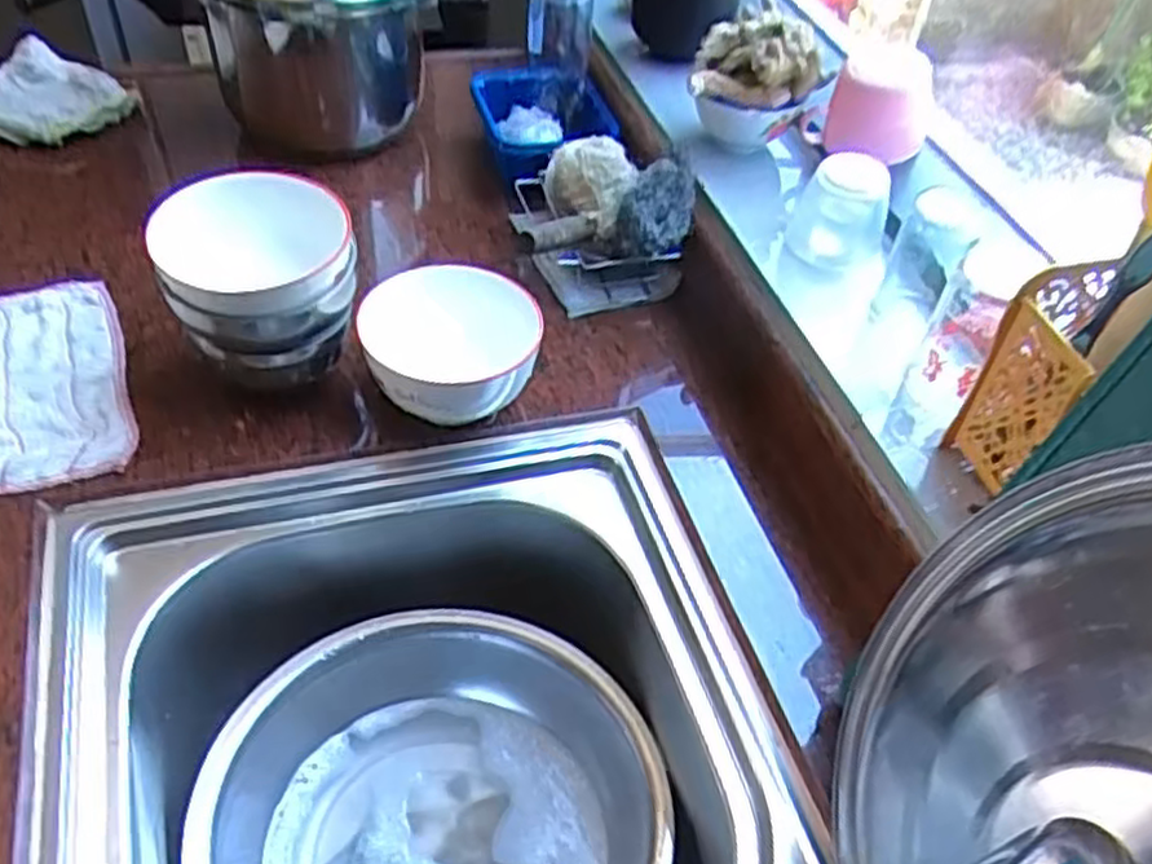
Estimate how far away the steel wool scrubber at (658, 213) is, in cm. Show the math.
Edge pixels: (658, 158), (658, 257)
True size ≈ 8.1 cm
Apparent size = 257 - 158 = 99 px
Focal length ≈ 890 px
Depth = focal length * true size / apparent size = 890 * 8.1 / 99 = 72.8 cm
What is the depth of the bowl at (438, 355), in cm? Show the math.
Edge pixels: (357, 337), (543, 337)
True size ≈ 13.9 cm
Apparent size = 543 - 357 = 186 px
Depth = focal length * true size / apparent size = 890 * 13.9 / 186 = 66.5 cm
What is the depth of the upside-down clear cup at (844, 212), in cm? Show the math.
Edge pixels: (835, 153), (834, 272)
True size ≈ 9.3 cm
Apparent size = sqrt((835 - 834)^2 + (272 - 153)^2) = 119 px
Depth = focal length * true size / apparent size = 890 * 9.3 / 119 = 69.6 cm
